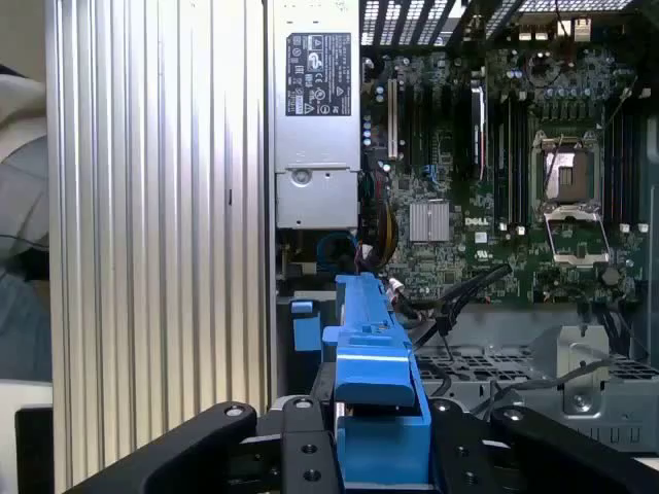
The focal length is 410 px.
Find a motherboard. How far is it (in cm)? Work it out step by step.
Location: (501, 195)
Edges: (500, 49), (505, 301)
Span in pixels = sqrt((505 - 500)**2 + (301 - 49)**2) = 252 px
Real span ~ 27.9 cm
Depth = focal length * real span / span in pixels = 410 * 27.9 / 252 = 45.4 cm
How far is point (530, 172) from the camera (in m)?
0.449
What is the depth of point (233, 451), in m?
0.100
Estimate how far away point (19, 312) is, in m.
0.703
